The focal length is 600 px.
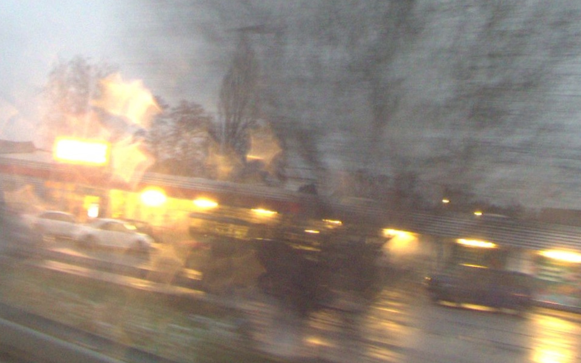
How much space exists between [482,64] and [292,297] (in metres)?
6.19

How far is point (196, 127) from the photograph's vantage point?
16.8ft

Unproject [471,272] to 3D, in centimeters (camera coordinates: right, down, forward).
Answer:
(150, 73, 499)

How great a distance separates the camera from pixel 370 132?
5848 millimetres

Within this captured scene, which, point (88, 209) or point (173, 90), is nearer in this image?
point (173, 90)

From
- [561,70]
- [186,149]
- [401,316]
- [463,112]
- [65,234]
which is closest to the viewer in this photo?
[561,70]

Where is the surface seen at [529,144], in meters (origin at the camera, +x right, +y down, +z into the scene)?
(1.88, -0.28, 4.76)

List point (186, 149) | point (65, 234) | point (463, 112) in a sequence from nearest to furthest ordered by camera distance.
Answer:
point (186, 149) < point (463, 112) < point (65, 234)

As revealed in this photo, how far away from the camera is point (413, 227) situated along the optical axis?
5532mm

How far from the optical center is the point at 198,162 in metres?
5.17

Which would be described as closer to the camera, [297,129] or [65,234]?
[297,129]

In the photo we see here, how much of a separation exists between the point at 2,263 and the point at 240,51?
18239 mm

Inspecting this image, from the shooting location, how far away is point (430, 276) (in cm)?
530

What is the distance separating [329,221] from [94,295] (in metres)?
13.8

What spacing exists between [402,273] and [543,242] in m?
1.30

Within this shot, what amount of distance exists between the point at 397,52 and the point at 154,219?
44.7m

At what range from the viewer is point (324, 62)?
454 centimetres

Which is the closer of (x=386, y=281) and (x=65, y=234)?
(x=386, y=281)

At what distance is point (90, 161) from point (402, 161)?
44153 millimetres

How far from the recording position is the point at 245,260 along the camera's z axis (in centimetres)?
860

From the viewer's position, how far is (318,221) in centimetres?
546

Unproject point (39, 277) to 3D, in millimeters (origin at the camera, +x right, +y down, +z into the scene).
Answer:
(-8092, 2988, 18855)

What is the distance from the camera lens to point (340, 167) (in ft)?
17.4
